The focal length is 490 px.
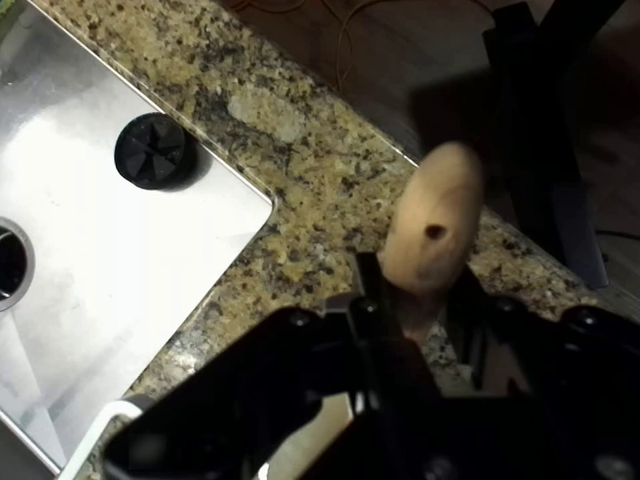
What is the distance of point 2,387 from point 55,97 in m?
0.333

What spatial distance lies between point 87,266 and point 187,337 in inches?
9.90

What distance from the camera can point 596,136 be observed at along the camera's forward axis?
1136 mm

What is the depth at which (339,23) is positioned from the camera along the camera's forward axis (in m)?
1.231

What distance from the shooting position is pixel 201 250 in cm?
53.5

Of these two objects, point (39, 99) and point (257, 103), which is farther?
point (39, 99)

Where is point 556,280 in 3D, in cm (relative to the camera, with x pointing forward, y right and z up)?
(33.4, 16.2, -2.8)

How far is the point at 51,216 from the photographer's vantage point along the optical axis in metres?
0.563

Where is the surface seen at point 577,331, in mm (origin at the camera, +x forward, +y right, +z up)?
(122, 64, -23)

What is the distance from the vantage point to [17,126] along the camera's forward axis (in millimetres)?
572

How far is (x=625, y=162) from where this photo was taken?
1125mm

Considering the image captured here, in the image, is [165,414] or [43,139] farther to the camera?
[43,139]

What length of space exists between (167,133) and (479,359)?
0.453m

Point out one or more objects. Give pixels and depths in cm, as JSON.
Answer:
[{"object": "steel sink", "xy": [93, 221], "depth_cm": 55.6}, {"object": "cooking stick", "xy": [437, 213], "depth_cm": 13.1}, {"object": "black stopper", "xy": [153, 153], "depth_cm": 51.7}]

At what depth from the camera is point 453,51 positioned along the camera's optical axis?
1191 millimetres

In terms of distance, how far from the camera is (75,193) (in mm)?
560

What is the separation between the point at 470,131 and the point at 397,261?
112.0cm

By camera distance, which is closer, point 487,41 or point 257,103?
point 257,103
